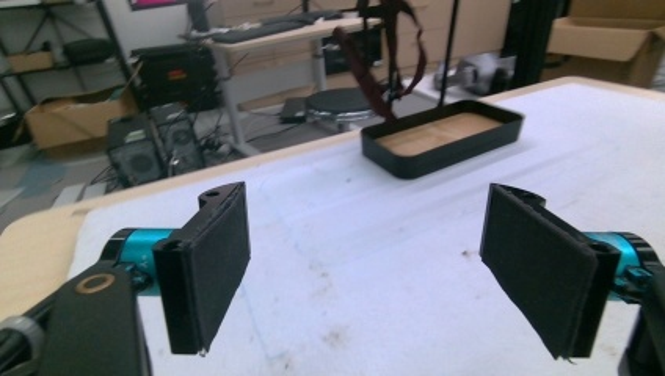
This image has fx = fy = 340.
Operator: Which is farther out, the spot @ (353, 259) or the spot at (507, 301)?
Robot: The spot @ (353, 259)
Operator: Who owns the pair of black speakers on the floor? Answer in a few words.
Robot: Can't tell from the photo.
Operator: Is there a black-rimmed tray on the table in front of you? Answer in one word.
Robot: Yes
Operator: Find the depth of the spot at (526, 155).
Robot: ~40.5 cm
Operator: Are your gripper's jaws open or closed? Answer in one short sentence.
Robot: The gripper's jaws are open.
